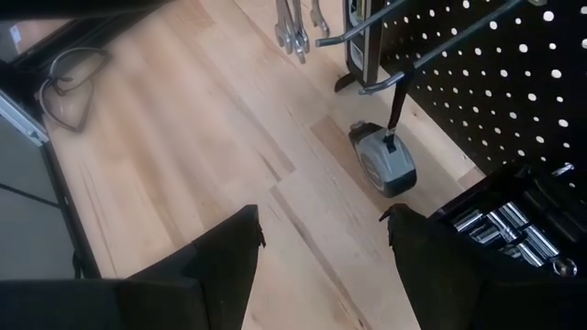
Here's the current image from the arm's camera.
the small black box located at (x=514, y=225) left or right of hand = right
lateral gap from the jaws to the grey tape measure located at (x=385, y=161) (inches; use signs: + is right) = 2.2
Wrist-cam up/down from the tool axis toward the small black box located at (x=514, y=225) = down
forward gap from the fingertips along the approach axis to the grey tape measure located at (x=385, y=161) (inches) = 4.7
